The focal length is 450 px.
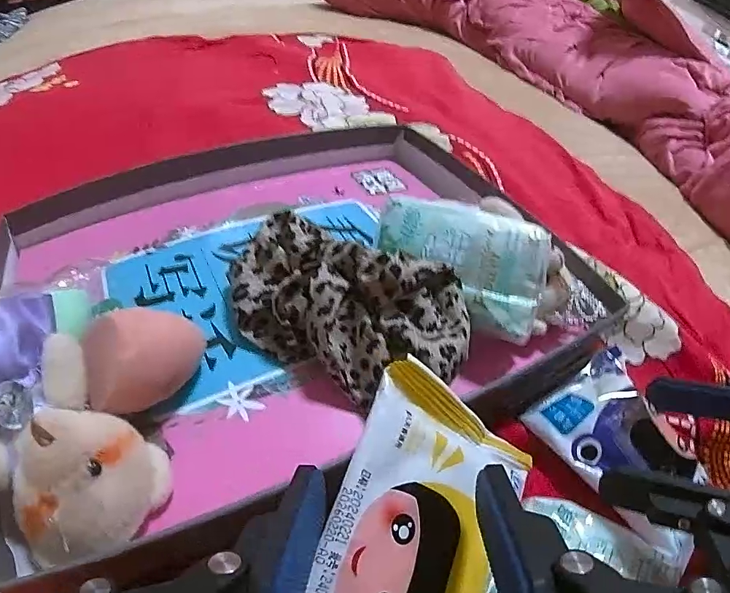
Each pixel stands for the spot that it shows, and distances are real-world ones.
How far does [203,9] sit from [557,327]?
3.319 feet

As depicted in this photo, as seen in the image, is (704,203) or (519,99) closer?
(704,203)

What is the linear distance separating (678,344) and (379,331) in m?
0.19

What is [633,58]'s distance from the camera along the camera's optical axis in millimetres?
650

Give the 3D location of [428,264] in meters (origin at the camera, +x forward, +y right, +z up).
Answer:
(0.177, 0.025, 0.013)

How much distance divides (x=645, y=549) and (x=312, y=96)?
18.10 inches

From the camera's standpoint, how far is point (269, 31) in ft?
2.21

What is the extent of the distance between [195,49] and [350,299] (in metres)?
0.49

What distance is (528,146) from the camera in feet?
1.44

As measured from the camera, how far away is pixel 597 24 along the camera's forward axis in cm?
72.6

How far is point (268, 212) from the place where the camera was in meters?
0.28

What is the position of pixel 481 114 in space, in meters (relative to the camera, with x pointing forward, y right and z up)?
(0.484, 0.131, 0.218)

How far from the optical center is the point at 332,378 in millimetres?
189

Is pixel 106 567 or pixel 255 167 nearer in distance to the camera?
pixel 106 567

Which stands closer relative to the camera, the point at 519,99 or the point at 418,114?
the point at 418,114

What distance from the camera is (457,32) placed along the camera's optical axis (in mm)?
869

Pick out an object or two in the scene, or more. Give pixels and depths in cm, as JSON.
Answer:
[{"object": "yellow wipes pack", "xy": [394, 543], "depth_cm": 10.4}]

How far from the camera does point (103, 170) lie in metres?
0.29
